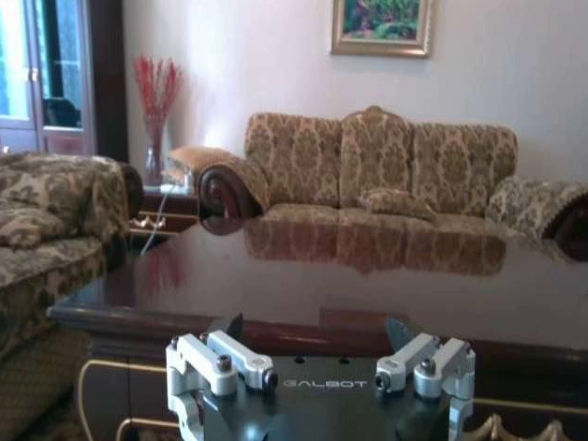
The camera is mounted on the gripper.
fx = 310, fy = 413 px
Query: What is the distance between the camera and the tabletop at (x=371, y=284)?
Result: About 0.78 m.
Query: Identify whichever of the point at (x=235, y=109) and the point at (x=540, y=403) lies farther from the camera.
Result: The point at (x=235, y=109) is deeper.
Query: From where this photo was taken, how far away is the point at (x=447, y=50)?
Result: That's 2.44 m.
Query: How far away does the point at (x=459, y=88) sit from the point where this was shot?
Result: Approximately 2.46 m.
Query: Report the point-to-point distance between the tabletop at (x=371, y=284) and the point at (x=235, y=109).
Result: Around 2.17 m.
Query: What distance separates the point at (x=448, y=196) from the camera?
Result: Somewhere near 2.20 m.
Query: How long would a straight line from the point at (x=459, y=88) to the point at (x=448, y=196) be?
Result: Roughly 0.76 m.
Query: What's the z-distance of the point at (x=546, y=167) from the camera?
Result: 2.46 m or so.
